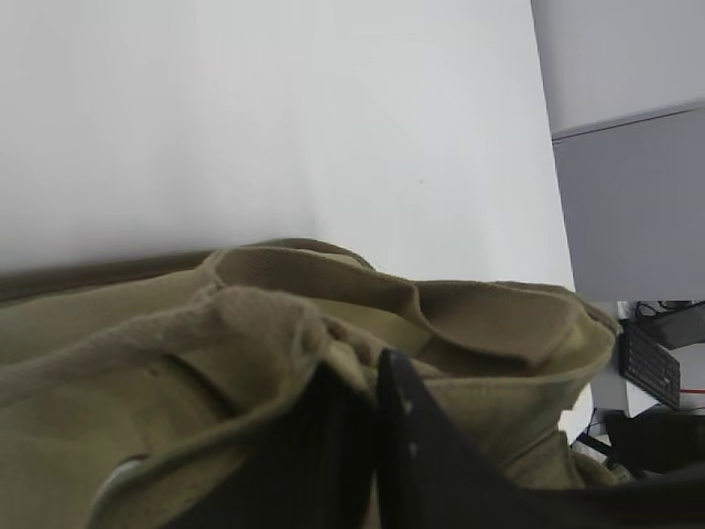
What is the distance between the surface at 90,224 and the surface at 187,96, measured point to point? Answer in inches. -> roughly 3.6in
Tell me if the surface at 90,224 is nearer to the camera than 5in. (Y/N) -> N
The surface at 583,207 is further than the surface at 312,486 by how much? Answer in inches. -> roughly 41.5in
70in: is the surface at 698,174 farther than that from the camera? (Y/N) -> N
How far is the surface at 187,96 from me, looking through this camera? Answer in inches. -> roughly 11.9in
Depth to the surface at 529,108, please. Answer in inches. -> roughly 25.1in
